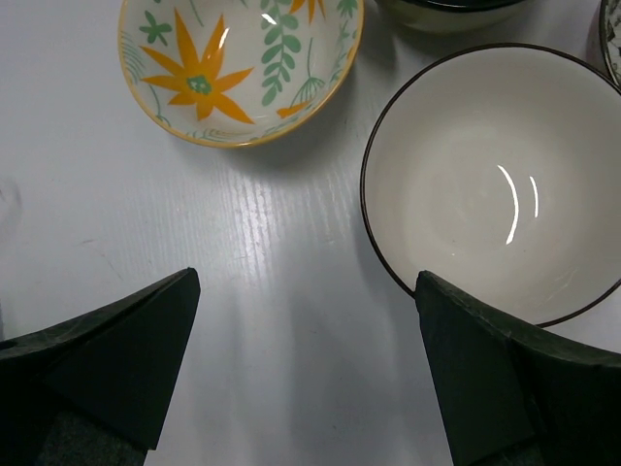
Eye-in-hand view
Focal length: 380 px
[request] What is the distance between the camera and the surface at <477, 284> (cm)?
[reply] about 20.7 cm
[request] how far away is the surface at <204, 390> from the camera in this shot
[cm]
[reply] about 22.5 cm
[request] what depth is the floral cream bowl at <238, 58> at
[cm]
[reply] about 22.4 cm
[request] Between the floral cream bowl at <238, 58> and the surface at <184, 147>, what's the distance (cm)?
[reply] about 6.2 cm
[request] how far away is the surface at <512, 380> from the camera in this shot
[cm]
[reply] about 7.3 cm
